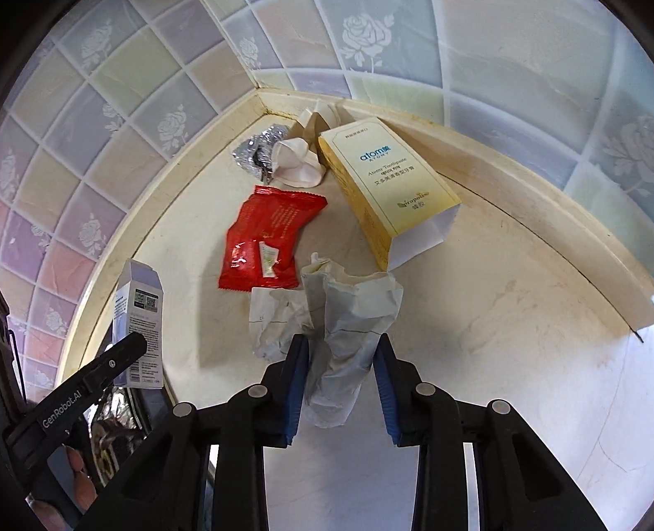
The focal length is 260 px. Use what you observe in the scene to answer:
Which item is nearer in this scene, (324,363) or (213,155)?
(324,363)

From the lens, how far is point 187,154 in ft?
0.87

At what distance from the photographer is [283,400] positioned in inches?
2.81

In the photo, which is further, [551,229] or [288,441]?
[551,229]

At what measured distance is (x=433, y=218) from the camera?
0.12 meters

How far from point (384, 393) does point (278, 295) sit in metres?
0.06

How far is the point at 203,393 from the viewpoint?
0.437 feet

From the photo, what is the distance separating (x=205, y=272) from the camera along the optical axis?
0.17m

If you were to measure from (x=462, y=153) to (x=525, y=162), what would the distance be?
0.144 feet

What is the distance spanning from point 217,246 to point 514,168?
21.1 centimetres

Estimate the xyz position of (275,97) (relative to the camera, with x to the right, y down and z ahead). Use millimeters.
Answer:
(-62, -197, 247)

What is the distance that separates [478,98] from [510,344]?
0.14m

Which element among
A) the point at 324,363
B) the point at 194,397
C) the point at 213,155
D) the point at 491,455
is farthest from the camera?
the point at 213,155

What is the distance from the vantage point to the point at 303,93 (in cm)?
22.6

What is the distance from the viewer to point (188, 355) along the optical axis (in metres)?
0.15

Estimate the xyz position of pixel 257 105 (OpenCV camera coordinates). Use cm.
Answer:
(-8.7, -19.9, 26.2)

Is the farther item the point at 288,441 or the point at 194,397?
the point at 194,397

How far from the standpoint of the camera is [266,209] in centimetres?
17.2

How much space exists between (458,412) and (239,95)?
38.6 cm

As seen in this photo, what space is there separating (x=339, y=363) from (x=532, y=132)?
0.530ft

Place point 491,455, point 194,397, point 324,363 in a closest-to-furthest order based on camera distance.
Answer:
1. point 491,455
2. point 324,363
3. point 194,397

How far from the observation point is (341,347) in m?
0.10

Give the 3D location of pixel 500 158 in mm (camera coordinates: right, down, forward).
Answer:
(110, -71, 127)
